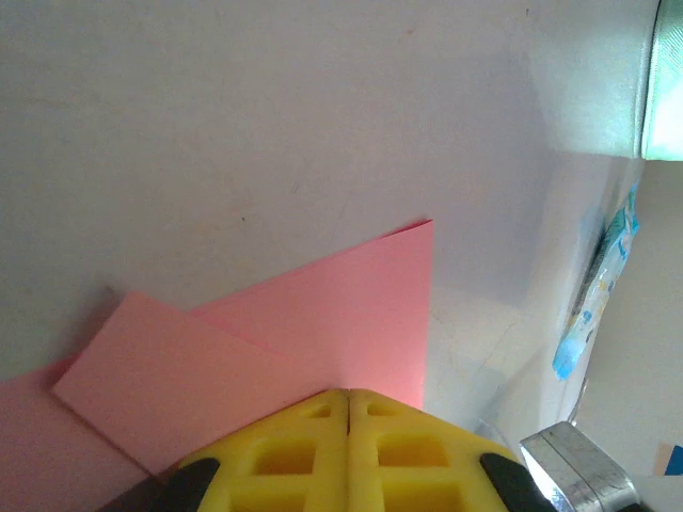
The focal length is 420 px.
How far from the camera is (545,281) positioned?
9.33 inches

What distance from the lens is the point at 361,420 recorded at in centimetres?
7.5

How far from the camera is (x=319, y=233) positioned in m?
0.076

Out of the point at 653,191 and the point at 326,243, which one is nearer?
the point at 326,243

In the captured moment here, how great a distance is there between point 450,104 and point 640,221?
61.8cm

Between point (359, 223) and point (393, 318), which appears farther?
point (393, 318)

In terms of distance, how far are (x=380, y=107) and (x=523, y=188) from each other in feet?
0.337

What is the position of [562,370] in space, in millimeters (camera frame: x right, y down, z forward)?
(196, 102, 369)

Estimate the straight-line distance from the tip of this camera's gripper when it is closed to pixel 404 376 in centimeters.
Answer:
3.1

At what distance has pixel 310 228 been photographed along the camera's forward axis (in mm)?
74

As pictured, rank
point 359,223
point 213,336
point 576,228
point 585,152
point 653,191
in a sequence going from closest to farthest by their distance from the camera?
1. point 213,336
2. point 359,223
3. point 585,152
4. point 576,228
5. point 653,191

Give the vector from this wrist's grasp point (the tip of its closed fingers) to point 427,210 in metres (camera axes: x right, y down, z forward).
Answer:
(0.020, -0.046, 0.013)

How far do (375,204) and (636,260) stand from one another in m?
0.649

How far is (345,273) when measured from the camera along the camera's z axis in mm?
85

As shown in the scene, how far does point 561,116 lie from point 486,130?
0.082m

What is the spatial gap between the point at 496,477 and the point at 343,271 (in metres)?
0.044

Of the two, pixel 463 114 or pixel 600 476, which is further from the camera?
pixel 600 476

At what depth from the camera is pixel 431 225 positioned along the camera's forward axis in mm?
109

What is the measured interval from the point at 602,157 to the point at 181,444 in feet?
1.023

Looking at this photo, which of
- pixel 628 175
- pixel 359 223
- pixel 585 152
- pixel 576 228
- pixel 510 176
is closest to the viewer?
pixel 359 223

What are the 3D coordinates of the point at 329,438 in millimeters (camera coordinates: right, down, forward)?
(-2, 31, 70)

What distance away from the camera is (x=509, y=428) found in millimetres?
261

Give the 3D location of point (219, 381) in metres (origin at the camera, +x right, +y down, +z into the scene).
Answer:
(-0.020, 0.020, 0.066)

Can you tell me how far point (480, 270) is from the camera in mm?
148

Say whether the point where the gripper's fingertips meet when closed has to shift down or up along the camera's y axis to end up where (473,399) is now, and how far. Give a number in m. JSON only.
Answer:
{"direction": "down", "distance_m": 0.028}

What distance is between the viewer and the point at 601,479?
149 mm

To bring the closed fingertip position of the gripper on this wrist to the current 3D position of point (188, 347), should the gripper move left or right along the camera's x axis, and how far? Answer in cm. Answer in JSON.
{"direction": "left", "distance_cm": 2.4}
